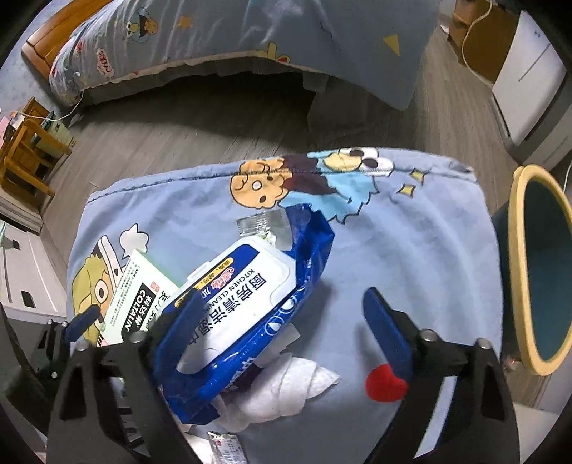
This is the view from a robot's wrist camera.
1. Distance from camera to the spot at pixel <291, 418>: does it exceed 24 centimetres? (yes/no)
No
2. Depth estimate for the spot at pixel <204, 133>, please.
54.2 centimetres
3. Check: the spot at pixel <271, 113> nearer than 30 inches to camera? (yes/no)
Yes
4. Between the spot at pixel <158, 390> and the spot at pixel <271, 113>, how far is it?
61.1 centimetres
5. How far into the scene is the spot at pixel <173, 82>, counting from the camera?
68.7 centimetres
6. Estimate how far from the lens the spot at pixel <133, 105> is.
70.1 centimetres
